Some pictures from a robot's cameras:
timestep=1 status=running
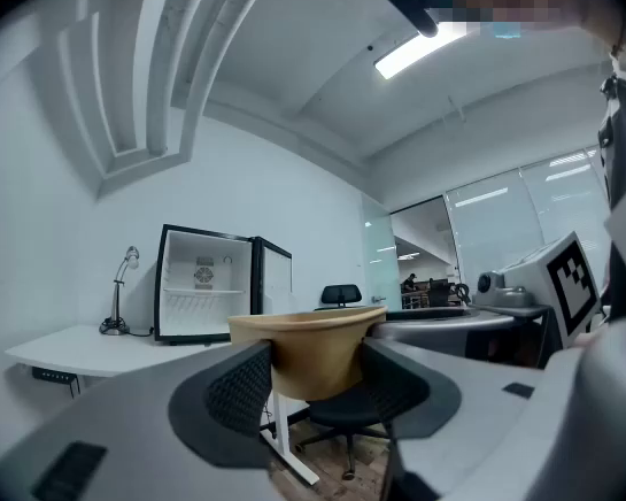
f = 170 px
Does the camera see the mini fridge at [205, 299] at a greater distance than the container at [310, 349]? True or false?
True
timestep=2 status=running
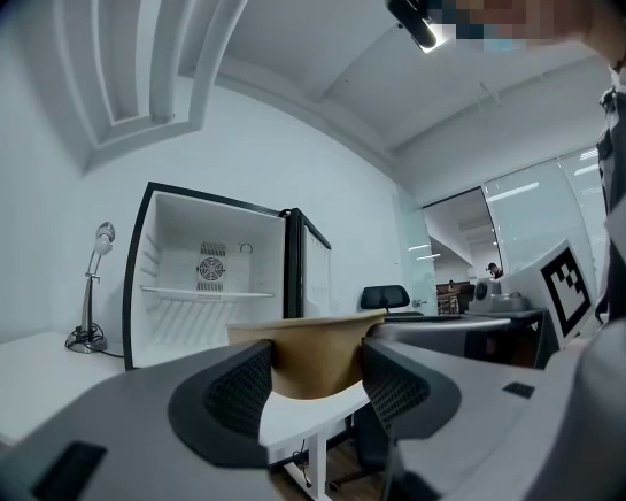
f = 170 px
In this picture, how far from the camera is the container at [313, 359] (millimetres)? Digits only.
82
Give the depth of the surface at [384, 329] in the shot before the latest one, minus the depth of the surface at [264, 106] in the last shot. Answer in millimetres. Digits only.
-1022
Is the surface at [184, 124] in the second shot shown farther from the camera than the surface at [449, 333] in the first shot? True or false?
True
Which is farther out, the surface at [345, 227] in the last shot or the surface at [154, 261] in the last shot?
surface at [345, 227] in the last shot
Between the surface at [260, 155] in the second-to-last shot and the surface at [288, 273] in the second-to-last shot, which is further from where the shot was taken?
surface at [260, 155] in the second-to-last shot
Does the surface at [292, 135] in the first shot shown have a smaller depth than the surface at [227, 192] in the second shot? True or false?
False
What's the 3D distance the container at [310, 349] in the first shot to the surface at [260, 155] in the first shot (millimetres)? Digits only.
1686
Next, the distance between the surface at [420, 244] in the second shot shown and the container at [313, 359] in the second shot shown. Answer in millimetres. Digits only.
2421
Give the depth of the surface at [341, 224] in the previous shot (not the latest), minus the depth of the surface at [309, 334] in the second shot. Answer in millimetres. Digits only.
1848
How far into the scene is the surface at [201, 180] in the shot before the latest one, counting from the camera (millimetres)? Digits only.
1045
